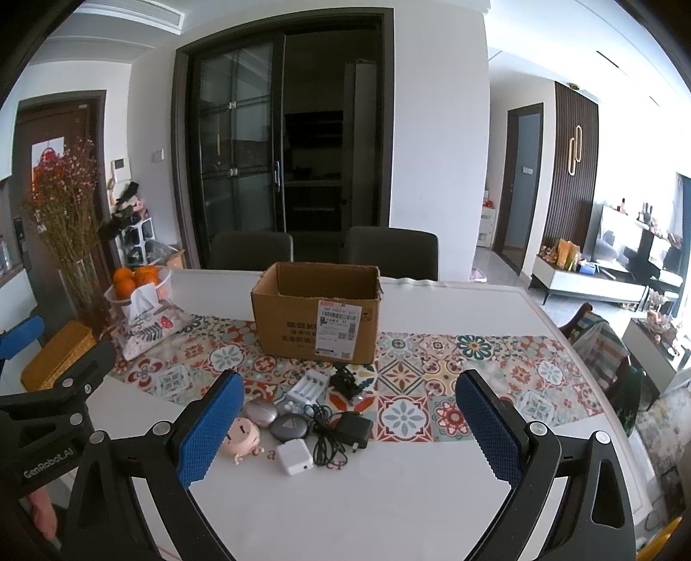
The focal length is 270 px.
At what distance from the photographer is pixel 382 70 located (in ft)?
3.922

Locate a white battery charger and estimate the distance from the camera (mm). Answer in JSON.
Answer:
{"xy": [307, 386], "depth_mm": 465}

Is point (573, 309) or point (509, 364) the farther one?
point (573, 309)

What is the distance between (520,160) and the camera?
110.43 inches

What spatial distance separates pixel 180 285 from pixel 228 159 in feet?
4.071

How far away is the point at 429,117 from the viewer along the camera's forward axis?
1259 millimetres

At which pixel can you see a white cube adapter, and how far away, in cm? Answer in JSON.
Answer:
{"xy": [294, 458], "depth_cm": 31.6}

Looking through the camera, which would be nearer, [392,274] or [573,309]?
[392,274]

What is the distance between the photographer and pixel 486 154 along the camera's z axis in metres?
1.319

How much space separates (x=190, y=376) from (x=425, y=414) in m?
0.466

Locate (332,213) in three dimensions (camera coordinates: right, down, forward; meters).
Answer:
(-0.224, -1.116, 3.418)

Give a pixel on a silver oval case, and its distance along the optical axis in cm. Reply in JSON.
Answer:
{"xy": [262, 412], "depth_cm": 38.2}

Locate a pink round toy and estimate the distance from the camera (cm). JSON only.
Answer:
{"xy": [241, 440], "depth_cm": 32.2}

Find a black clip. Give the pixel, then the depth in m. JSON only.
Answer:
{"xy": [345, 382], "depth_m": 0.449}

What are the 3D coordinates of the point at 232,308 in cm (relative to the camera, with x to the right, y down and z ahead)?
(-32.7, 3.2, 70.1)

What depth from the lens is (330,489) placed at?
11.84 inches

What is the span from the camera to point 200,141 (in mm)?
1496

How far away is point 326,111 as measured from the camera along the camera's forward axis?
8.297 feet

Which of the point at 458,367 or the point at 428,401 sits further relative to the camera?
the point at 458,367

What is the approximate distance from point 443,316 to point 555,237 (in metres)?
2.578

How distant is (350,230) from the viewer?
104.4 cm

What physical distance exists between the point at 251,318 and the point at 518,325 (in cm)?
73.2

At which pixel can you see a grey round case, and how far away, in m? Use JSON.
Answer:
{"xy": [288, 427], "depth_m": 0.361}
